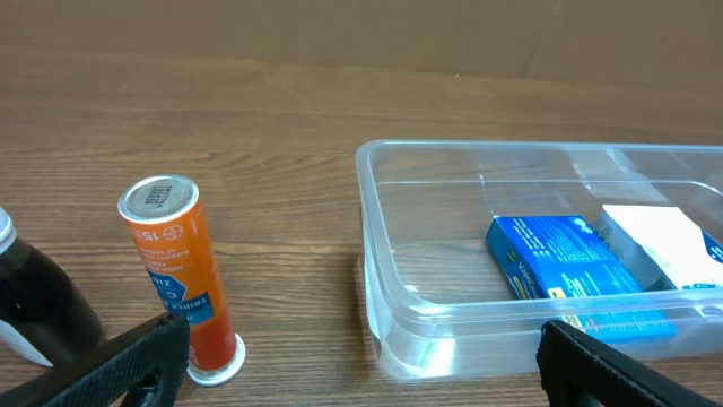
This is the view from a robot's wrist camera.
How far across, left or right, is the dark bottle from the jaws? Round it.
left by 0.15 m
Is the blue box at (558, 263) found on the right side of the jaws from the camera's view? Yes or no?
yes
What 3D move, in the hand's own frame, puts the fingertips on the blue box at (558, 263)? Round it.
right by 0.14 m, down by 0.08 m, forward by 0.15 m
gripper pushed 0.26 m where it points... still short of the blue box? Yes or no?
no
